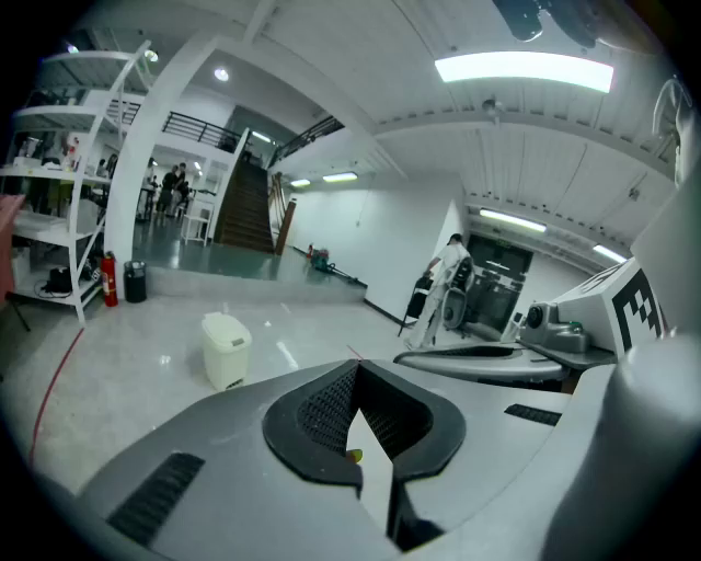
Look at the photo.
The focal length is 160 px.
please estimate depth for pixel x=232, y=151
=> Estimated at 4.600 meters.
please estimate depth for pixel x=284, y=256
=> Estimated at 3.682 meters.
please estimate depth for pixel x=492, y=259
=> Estimated at 3.738 meters.
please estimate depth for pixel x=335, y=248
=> Estimated at 4.123 meters.
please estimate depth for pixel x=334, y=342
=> Estimated at 1.670 meters.
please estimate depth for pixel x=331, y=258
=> Estimated at 4.213 meters.
